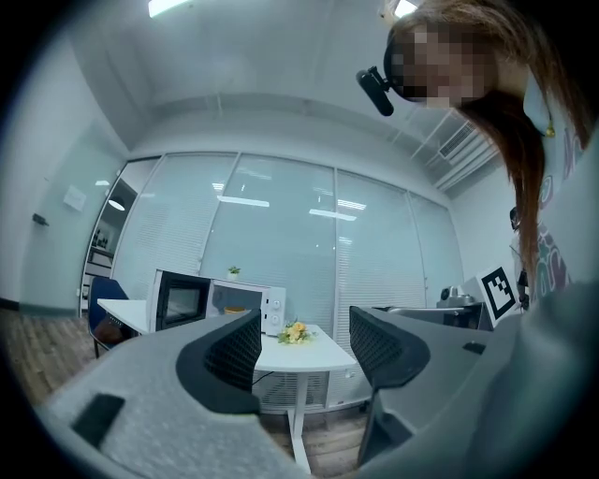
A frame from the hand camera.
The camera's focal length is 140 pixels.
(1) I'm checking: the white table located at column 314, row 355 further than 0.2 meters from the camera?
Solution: yes
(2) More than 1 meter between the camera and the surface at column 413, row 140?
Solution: yes
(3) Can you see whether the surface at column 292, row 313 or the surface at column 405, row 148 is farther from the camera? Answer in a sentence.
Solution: Out of the surface at column 292, row 313 and the surface at column 405, row 148, the one further from the camera is the surface at column 405, row 148.
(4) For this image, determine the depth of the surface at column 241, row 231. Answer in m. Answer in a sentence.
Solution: The surface at column 241, row 231 appears at a camera distance of 1.080 meters.
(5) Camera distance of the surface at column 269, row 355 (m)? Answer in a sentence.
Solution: Measured from the camera, the surface at column 269, row 355 is 0.413 meters away.
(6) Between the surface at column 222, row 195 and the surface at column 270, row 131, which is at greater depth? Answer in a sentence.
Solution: Depth comparison of the surface at column 222, row 195 and the surface at column 270, row 131: the farther is the surface at column 270, row 131.
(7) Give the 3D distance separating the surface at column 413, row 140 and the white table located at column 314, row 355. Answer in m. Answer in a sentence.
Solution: The 3D distance between the surface at column 413, row 140 and the white table located at column 314, row 355 comes to 3.062 meters.
